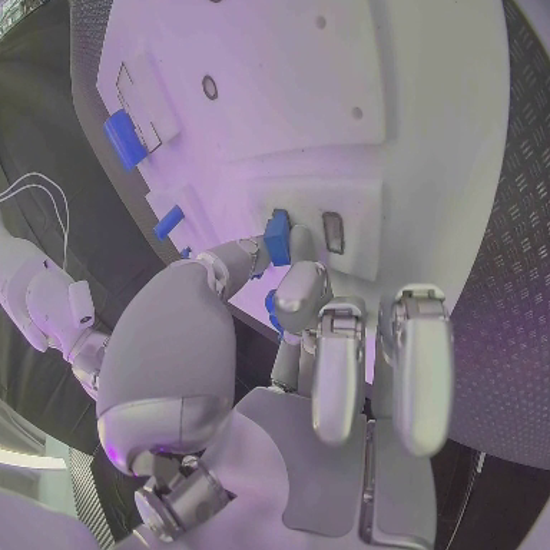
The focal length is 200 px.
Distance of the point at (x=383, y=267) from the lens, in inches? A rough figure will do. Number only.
4

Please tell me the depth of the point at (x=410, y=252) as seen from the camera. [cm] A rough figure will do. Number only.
9

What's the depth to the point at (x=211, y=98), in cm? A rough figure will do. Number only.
9

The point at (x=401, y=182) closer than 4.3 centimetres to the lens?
no

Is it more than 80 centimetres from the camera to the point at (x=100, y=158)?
no

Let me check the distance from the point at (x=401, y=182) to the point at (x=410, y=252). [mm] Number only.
33

